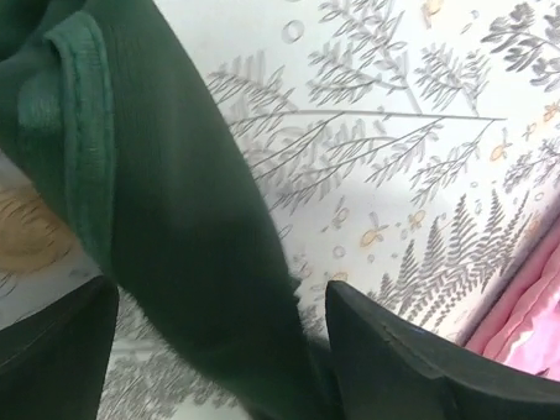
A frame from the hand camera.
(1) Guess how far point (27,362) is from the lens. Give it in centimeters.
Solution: Looks like 8.1 cm.
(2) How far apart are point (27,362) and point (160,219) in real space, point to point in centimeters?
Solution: Somewhere around 4.2 cm.
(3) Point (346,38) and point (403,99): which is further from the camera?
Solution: It would be point (403,99).
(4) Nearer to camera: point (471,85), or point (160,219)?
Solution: Point (160,219) is nearer the lens.
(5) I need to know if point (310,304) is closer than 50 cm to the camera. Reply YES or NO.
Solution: YES
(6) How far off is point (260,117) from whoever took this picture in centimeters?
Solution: 15.3 cm or so.
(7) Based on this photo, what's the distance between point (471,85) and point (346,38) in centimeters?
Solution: 8.2 cm or so.
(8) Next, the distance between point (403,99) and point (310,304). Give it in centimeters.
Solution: 9.5 cm
